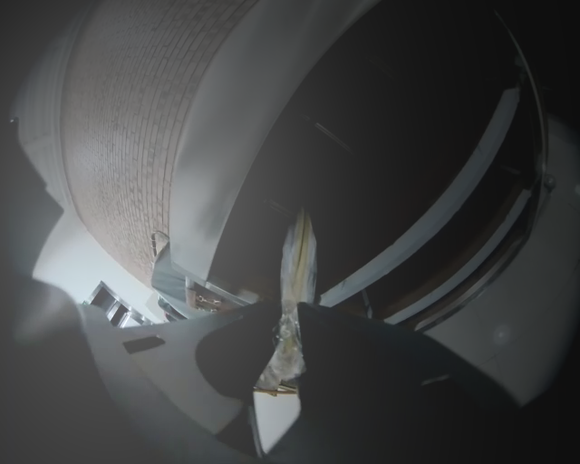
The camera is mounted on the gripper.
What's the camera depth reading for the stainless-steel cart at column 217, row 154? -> About 9.8 cm
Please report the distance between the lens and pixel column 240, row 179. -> About 10.9 cm
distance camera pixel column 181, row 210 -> About 13.3 cm
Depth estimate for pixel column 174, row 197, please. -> About 12.5 cm
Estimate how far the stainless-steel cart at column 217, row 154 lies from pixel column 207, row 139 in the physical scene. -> About 1.6 cm
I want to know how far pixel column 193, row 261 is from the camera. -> About 18.2 cm
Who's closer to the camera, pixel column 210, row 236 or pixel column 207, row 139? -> Pixel column 207, row 139
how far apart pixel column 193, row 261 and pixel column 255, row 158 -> About 18.0 cm
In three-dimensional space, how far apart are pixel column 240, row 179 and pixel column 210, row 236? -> About 8.3 cm
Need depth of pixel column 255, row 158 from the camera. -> About 10.2 cm
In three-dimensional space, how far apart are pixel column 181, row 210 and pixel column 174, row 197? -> About 1.8 cm
